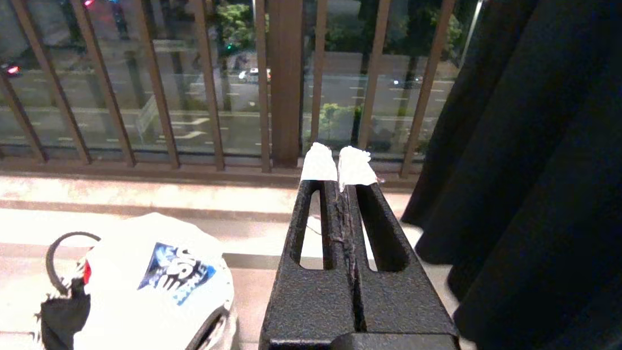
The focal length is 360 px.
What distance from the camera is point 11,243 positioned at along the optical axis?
113.1 cm

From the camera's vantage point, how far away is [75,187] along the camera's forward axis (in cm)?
103.5

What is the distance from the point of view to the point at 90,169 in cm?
103.4

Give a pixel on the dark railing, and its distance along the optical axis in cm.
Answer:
(285, 68), 85.2 cm

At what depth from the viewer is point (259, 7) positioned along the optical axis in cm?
75.4

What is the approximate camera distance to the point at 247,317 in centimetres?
106.6

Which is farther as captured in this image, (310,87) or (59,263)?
(59,263)

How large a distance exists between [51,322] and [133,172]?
1.487ft

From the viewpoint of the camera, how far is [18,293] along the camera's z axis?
1.076 meters

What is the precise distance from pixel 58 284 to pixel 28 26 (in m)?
0.565

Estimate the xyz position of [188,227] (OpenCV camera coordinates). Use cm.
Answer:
(-28.5, 12.1, 84.3)

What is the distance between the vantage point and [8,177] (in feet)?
3.446

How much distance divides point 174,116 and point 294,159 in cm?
34.1

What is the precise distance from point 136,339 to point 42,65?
0.675 metres

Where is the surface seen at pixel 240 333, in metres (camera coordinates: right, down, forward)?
(-0.199, 0.445, 1.031)

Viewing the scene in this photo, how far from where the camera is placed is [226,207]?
1.007 metres
